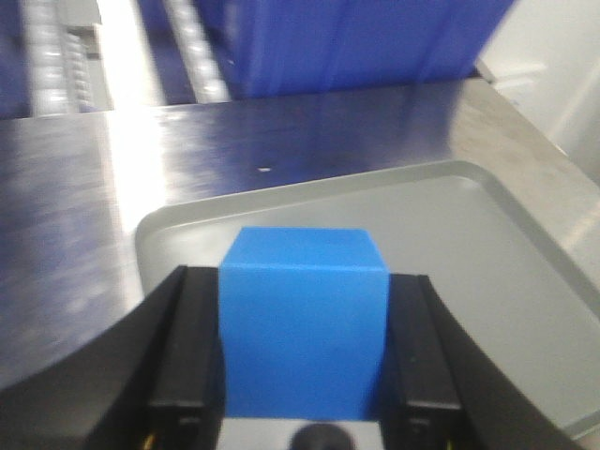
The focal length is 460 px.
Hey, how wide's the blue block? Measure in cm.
3.4
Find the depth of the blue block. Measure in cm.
9.6
